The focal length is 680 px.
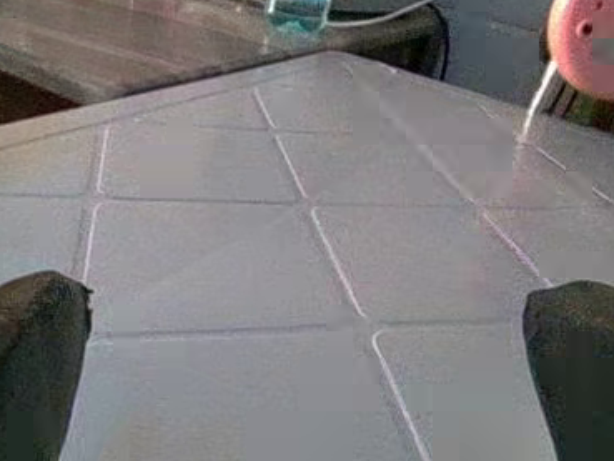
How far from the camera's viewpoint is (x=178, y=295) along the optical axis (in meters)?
0.247

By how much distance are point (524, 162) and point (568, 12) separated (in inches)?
5.35

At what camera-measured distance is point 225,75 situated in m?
0.538

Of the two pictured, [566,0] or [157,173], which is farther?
[566,0]

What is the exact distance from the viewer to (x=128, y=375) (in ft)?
0.663

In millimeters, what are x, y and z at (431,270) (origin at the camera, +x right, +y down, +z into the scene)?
(56, 18, 312)

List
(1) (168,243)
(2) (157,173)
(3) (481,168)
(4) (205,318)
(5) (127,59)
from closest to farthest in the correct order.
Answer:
(4) (205,318) < (1) (168,243) < (2) (157,173) < (3) (481,168) < (5) (127,59)

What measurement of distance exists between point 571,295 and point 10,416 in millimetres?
73

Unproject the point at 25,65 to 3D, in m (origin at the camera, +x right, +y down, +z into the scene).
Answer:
(-0.206, -0.121, 0.480)

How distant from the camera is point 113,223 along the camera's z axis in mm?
283

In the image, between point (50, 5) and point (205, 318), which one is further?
point (50, 5)

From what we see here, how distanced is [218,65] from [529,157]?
25.0 centimetres

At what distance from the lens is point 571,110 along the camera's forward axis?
2.075 feet

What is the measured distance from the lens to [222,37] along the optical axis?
25.19 inches

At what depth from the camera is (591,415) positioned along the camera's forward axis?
0.086 meters

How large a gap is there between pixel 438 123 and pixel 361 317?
307 millimetres

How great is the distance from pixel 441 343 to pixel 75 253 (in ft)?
0.477

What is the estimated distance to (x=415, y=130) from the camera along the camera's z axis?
50.4 cm

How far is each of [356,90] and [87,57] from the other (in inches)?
8.64

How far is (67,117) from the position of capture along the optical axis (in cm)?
38.8

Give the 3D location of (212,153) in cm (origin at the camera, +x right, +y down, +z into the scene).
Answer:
(-5.5, -4.4, 38.2)

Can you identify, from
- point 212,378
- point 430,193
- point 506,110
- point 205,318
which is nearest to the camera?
point 212,378

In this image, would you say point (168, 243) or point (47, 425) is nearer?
point (47, 425)
